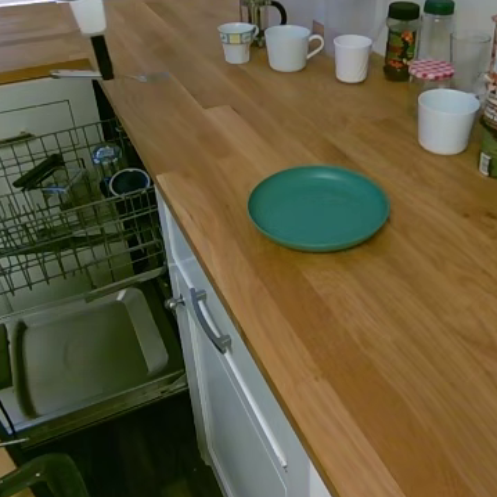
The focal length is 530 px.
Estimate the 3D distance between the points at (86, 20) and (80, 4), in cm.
2.1
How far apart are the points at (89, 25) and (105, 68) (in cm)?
13.3
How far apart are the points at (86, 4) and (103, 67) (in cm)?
15.0
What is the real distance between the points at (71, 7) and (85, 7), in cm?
1.8
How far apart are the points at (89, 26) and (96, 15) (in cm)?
1.9
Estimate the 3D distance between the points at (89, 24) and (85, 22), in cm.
0.6
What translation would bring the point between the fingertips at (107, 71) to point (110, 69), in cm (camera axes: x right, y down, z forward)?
0.8, 0.0, -1.0
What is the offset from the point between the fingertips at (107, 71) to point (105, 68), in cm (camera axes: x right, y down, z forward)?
0.3, -0.2, -1.4
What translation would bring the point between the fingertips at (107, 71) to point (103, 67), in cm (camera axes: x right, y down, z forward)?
-0.1, -0.3, -1.8
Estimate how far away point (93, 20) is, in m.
0.767
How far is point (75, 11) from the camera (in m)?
0.755
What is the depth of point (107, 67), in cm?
89.4
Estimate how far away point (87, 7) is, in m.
0.758
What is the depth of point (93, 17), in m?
0.766
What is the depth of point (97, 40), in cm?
85.9
